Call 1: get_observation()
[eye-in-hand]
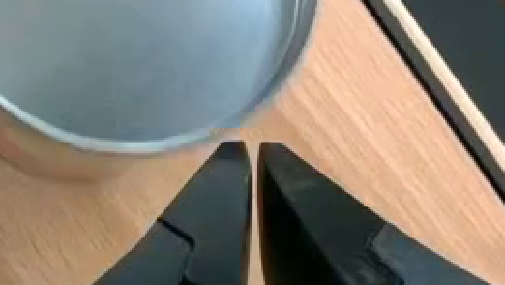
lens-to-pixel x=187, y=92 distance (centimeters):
10
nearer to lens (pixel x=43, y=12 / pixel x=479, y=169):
pixel x=43, y=12
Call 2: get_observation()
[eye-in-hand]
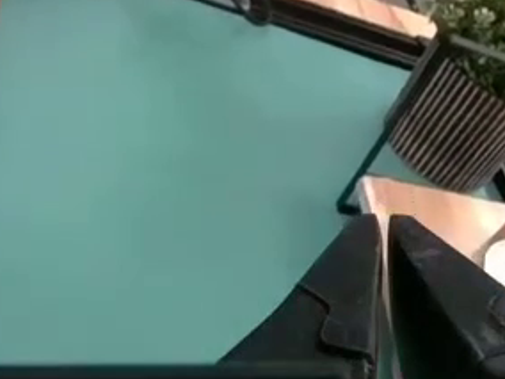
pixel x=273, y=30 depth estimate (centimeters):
63
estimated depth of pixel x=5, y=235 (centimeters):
37
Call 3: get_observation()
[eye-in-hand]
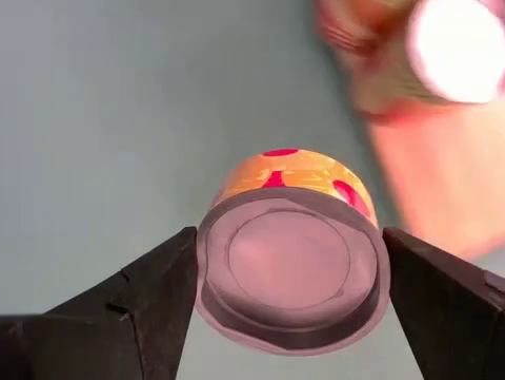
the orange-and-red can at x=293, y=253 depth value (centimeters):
11
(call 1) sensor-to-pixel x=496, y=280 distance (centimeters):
23
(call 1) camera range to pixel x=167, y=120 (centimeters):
10
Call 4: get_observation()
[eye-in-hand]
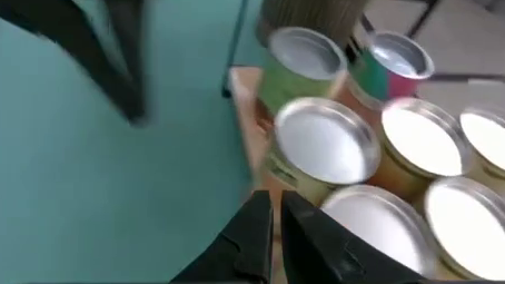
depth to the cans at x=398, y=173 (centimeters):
24
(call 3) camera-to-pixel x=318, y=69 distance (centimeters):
33
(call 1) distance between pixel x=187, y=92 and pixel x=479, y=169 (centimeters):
16
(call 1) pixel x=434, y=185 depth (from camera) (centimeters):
23
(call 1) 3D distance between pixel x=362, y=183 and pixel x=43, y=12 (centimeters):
15
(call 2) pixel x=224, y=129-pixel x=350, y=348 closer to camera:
pixel x=350, y=348
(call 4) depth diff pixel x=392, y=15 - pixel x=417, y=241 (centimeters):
207
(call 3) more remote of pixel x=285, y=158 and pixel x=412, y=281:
pixel x=285, y=158
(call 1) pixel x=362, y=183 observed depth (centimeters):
22
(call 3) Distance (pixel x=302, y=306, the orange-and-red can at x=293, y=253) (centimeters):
2
